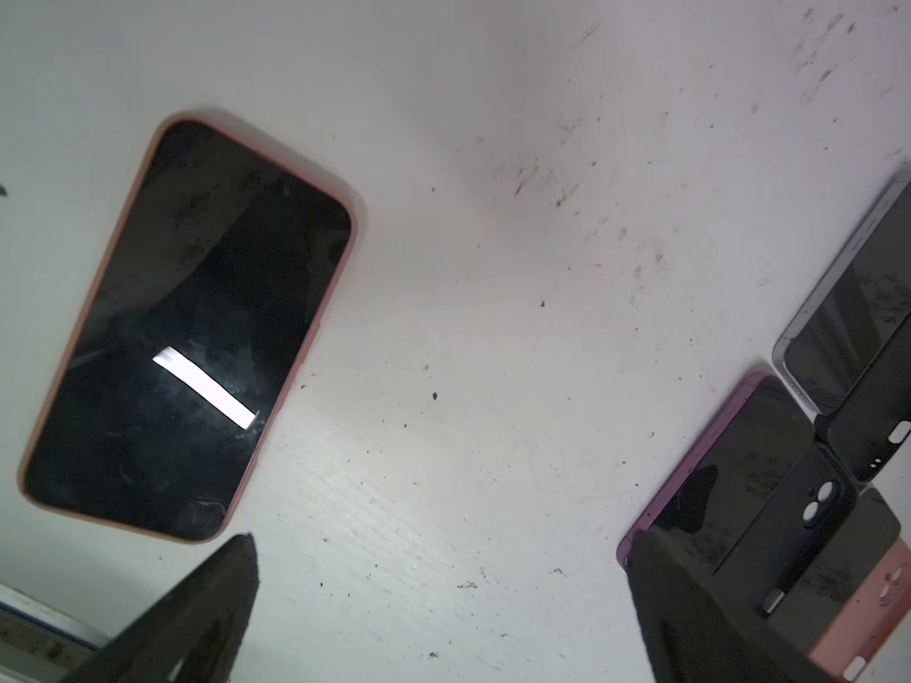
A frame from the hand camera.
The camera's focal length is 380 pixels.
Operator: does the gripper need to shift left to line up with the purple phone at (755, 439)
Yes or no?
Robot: No
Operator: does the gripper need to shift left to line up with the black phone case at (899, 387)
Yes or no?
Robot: No
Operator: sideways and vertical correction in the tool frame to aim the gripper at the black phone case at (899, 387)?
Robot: 13.3 inches to the right / 2.8 inches down
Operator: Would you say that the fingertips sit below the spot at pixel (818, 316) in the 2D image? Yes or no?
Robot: Yes
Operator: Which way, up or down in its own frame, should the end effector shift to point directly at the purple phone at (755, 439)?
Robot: Down
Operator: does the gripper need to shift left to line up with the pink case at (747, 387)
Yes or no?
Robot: No
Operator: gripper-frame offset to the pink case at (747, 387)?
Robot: 7.4 inches to the right / 1.7 inches down / 5.3 inches forward
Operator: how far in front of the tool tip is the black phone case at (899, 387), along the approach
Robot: 6.8 inches
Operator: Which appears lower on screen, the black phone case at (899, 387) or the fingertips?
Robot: The fingertips
